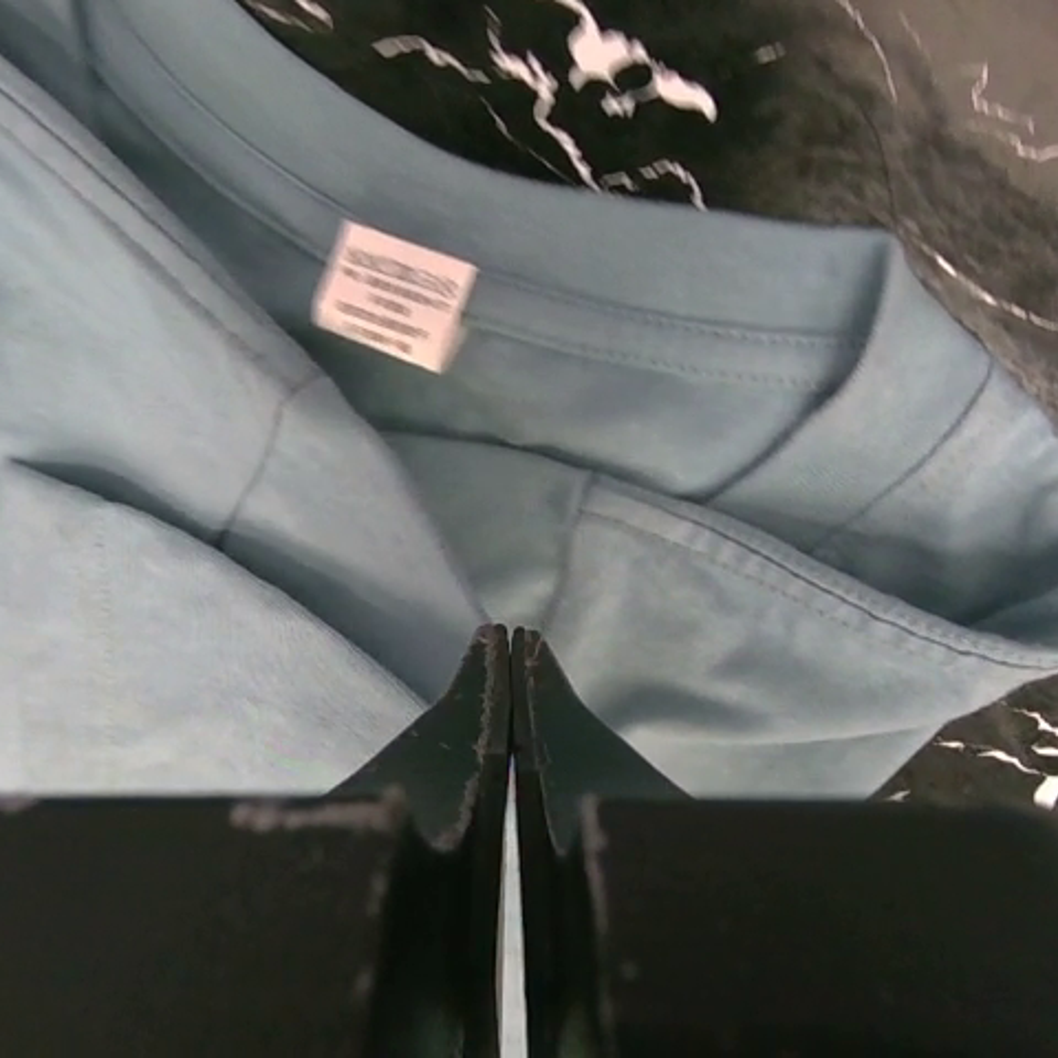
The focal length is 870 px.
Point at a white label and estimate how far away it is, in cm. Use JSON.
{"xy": [391, 296], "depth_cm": 15.5}
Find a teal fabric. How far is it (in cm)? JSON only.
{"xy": [146, 534], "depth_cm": 18.8}
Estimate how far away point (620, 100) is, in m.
0.148
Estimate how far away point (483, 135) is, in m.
0.154
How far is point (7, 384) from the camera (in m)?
0.178
